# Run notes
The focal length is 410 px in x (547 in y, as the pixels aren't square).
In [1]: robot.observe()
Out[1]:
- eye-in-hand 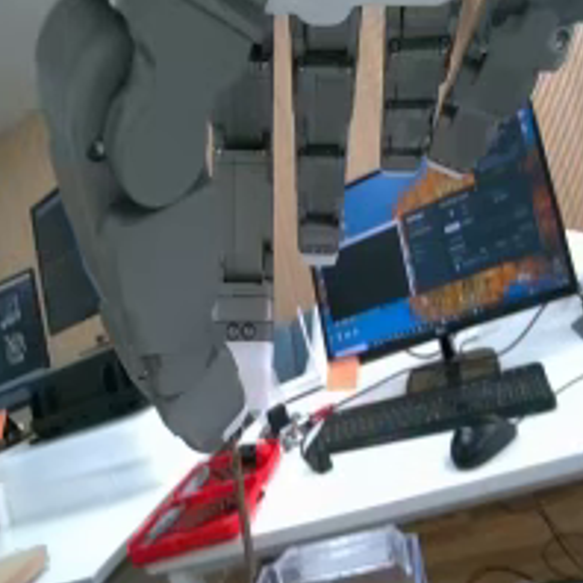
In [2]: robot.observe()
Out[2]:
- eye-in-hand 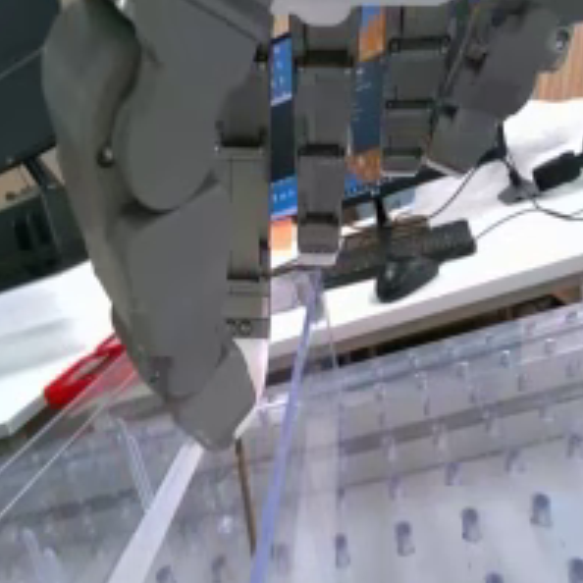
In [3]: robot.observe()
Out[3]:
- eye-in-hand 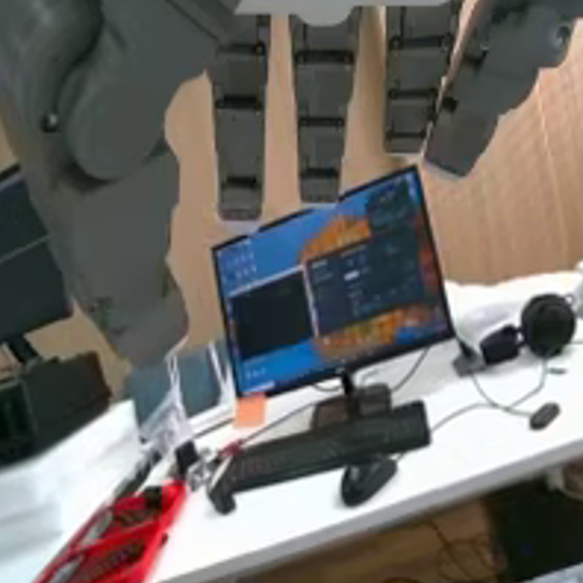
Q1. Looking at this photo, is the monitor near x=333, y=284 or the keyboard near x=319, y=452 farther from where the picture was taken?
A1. monitor

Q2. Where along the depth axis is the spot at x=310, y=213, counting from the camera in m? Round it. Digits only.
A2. 1.0

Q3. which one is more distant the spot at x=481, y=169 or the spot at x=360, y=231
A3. spot at x=481, y=169

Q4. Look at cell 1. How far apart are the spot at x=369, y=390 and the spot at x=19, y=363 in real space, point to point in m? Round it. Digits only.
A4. 1.1

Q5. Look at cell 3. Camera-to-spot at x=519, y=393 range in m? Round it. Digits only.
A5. 0.8

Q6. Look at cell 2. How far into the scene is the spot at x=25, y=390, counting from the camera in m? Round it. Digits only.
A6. 0.8

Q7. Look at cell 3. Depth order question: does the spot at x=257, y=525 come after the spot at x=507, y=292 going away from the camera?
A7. nope

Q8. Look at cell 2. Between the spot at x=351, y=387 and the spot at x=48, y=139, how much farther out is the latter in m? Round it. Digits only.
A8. 0.8

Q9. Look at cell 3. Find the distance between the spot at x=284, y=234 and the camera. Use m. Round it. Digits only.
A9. 1.0

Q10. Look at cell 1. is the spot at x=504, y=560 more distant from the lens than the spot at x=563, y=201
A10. nope

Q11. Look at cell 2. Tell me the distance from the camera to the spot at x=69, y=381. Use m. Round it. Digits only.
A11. 0.7

